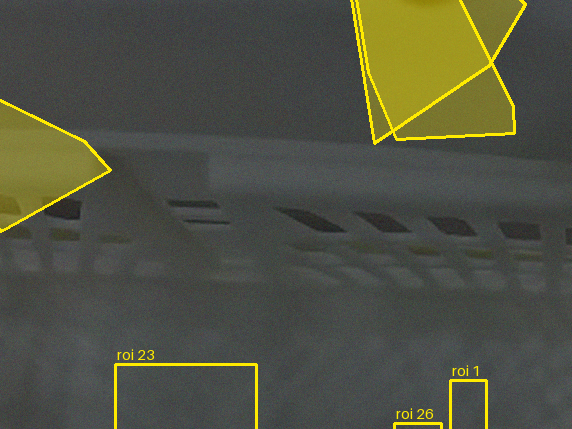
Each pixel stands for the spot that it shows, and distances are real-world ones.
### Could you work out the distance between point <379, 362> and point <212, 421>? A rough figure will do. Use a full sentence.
The vector from point <379, 362> to point <212, 421> has a length of 0.05 m.

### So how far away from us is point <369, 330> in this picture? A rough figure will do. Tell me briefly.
The photo places point <369, 330> at a depth of 0.22 m.

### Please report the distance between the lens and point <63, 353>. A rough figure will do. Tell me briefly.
In camera coordinates, point <63, 353> has a depth of 0.23 m.

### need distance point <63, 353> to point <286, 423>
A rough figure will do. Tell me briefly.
Point <63, 353> and point <286, 423> sit about 0.07 m from each other.

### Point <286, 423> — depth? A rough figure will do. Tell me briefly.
The depth of point <286, 423> is 0.23 m.

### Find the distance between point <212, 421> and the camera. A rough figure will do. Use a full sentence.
In this image, the depth of point <212, 421> is roughly 0.23 m.

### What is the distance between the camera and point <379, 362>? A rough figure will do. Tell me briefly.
The z-distance from the camera to point <379, 362> is 0.22 m.

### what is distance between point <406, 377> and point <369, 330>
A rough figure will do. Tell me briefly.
Point <406, 377> and point <369, 330> sit about 0.02 m from each other.

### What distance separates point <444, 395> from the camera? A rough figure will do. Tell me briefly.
Along the camera's viewing axis, point <444, 395> is 0.23 m out.

